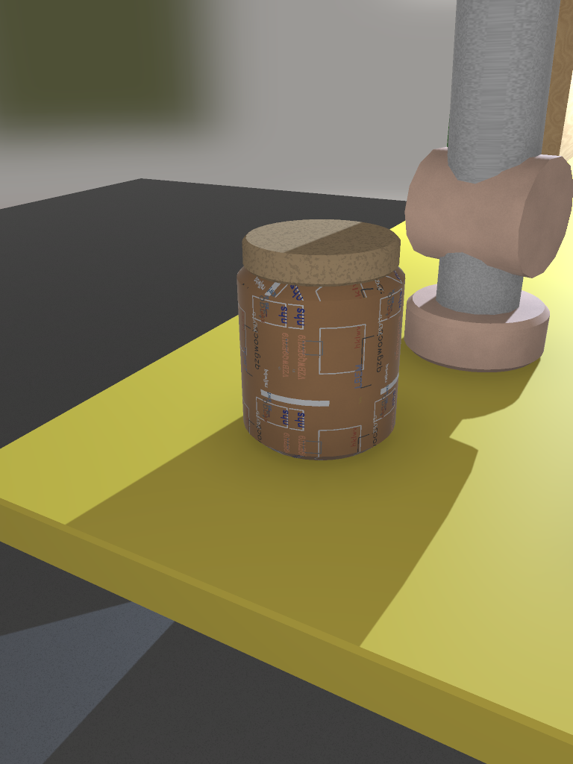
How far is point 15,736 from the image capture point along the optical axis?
41.35 inches

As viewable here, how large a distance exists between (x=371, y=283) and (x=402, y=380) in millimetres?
135

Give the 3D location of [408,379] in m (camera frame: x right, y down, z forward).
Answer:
(0.080, -0.002, 0.434)

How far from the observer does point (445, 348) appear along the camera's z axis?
440 millimetres

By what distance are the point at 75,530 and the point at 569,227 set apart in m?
0.732

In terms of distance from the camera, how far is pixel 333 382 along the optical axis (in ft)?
1.051

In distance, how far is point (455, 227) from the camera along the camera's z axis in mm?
420

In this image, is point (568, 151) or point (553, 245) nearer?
point (553, 245)

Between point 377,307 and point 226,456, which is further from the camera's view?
point 226,456

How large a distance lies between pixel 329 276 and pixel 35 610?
1.222m

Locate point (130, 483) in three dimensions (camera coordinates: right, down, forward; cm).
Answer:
(-7.9, 5.1, 33.0)

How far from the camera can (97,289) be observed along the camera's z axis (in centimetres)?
312.9

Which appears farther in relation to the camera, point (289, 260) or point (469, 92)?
point (469, 92)

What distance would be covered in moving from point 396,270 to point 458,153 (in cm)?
12.9

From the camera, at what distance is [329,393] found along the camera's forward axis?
1.060 ft

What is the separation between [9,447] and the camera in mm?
363

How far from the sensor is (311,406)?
1.071 feet
